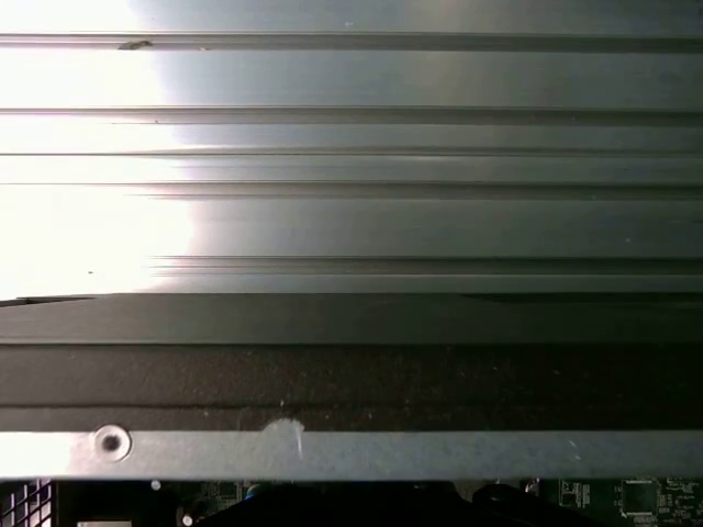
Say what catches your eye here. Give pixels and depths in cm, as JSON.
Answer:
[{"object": "case wall", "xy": [352, 380], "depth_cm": 5.6}]

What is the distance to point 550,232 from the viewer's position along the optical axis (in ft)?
0.785

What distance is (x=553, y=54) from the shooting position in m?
0.229

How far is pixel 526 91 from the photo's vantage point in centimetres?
23.0

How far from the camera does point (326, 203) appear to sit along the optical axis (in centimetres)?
23.6

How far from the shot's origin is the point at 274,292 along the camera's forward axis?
238 millimetres

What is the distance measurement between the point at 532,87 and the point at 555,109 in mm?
17

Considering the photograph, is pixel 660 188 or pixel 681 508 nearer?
pixel 681 508

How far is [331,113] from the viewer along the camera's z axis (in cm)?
23.1

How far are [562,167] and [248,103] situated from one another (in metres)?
0.173

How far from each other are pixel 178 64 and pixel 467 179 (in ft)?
0.544

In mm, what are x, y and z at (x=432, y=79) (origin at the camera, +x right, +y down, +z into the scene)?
(43, -101, 229)

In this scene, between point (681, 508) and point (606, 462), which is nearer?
point (606, 462)

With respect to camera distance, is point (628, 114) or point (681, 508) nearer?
point (681, 508)

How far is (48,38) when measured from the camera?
22.6cm

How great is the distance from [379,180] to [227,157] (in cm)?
8.2

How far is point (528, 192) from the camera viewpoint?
23.7 cm

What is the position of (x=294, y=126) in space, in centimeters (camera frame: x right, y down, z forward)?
(-3.0, -7.6, 23.1)
